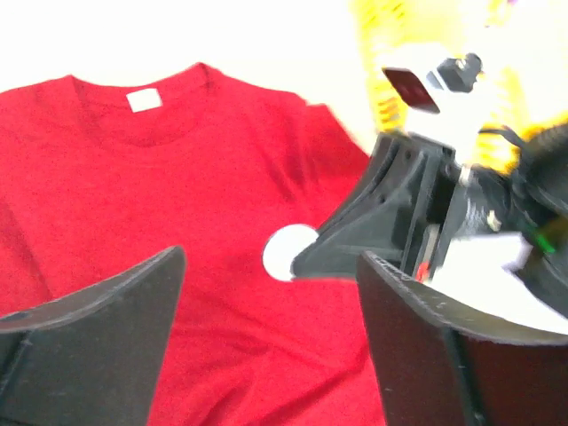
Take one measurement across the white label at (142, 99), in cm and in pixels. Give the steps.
Physical size ≈ 3.3 cm
Edges: (130, 103), (159, 96)
Size in the image = √((159 − 130)² + (103 − 96)²) = 30 px
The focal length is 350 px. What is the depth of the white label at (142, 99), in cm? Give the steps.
Depth = focal length × physical size / size in the image = 350 × 3.3 / 30 = 38.5 cm
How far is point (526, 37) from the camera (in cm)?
62.5
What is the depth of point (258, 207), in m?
0.447
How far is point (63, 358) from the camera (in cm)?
6.9
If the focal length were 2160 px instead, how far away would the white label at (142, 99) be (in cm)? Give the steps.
Depth = focal length × physical size / size in the image = 2160 × 3.3 / 30 = 237.6 cm
